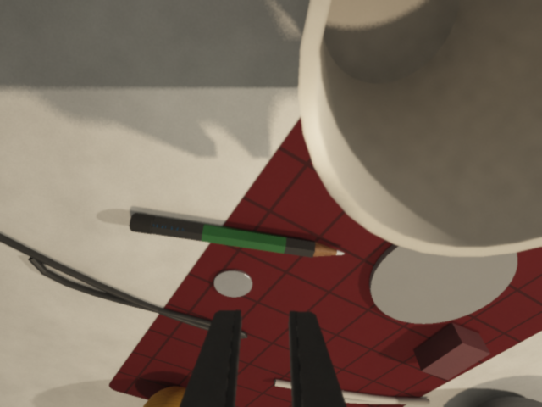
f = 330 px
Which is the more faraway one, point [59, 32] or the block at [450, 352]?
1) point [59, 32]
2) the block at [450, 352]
2
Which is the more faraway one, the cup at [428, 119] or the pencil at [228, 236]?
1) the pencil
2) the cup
1
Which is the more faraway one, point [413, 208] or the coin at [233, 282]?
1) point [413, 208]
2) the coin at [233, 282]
2
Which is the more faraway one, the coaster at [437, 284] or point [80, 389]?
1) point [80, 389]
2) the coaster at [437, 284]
1
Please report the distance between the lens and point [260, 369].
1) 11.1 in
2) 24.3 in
1
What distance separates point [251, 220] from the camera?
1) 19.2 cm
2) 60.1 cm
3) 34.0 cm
1
